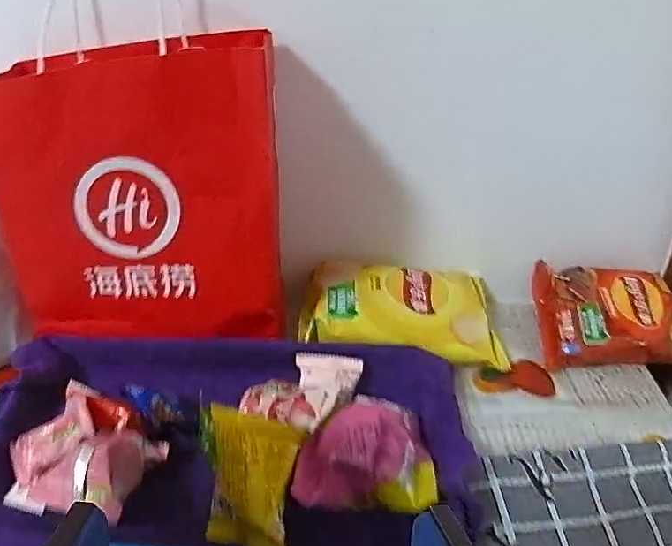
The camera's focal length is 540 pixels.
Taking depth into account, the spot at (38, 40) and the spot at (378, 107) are 12.0 inches apart.
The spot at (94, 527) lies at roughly 3.7 inches from the camera.
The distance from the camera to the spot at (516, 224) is 21.4 inches.
